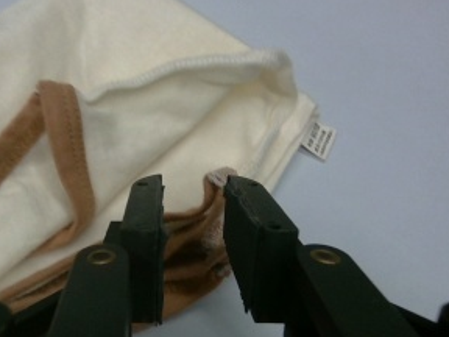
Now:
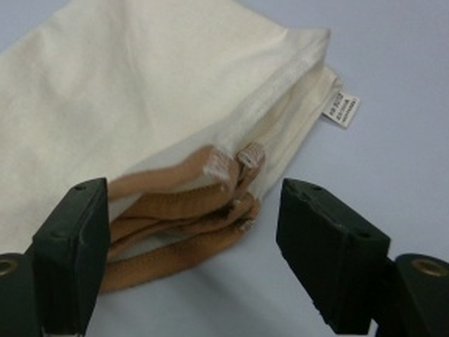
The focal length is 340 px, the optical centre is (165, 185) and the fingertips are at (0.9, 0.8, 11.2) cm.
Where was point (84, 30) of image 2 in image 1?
[33, 32]
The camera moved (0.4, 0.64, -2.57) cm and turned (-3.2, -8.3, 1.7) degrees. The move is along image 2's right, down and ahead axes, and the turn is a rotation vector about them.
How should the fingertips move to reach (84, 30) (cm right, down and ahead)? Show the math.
Match in image 1: (33, 32)
Lens distortion: small
With the camera's turn undone = (33, 32) rotated by (3.2, 8.3, -1.7) degrees = (80, 19)
Shift in y = 19 - 30 = -11 px
Pixels from centre = 19 - 185 = -166 px
Depth = (focal length * move down - pixels from centre * move ahead) / shift = (340 * 0.64 - (-166) * (-2.57)) / (-11) = (217.6 - 426.62) / (-11) = -209.02 / (-11) = 19.0 cm
Right of the camera = (x - centre x) * depth / focal length = (84 - 165) * 19.0 / 340 = -4.5 cm
Down from the camera = (y - centre y) * depth / focal length = (30 - 185) * 19.0 / 340 = -8.7 cm
From the fingertips = (right, down, depth) - fingertips = (-4.5, -8.7, 19.0) - (0.9, 0.8, 11.2) = (-5.4, -9.5, 7.8) cm
Between the fingers? no
